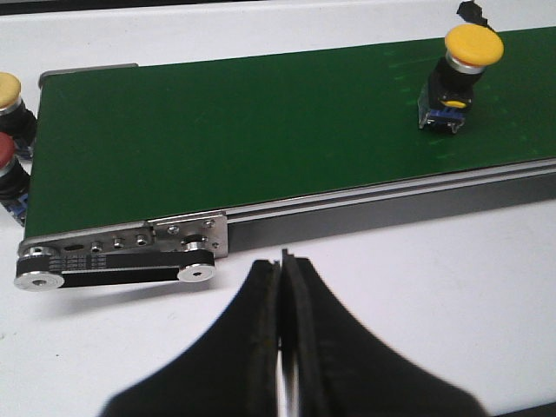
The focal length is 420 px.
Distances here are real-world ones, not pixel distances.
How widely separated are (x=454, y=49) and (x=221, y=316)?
269 millimetres

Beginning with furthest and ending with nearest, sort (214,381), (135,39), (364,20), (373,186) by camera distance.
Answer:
1. (364,20)
2. (135,39)
3. (373,186)
4. (214,381)

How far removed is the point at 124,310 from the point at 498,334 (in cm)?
28.2

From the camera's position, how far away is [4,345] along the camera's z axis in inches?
11.88

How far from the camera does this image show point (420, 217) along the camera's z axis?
14.84 inches

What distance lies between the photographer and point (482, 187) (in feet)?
1.30

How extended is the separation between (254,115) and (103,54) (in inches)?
9.07

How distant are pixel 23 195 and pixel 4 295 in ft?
0.25

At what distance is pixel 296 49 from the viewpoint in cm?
49.1

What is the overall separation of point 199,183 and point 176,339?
0.376 feet

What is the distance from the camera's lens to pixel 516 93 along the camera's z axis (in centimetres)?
36.8

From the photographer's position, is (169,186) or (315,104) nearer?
(169,186)

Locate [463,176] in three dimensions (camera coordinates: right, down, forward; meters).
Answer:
(0.139, -0.009, 0.322)

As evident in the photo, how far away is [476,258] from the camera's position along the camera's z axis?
35.9cm

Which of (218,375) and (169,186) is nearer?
(218,375)

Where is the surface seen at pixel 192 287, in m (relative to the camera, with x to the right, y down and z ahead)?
(-0.067, 0.076, 0.333)

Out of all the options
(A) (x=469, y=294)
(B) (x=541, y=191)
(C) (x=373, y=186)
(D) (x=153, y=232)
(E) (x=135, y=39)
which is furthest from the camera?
(E) (x=135, y=39)

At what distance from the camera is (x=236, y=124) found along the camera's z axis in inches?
13.13

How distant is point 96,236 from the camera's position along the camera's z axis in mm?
277

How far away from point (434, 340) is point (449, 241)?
0.288 feet

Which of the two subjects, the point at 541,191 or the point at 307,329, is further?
the point at 541,191

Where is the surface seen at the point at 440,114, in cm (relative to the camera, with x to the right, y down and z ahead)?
(12.2, -5.7, 32.2)

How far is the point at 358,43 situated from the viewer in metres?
0.50
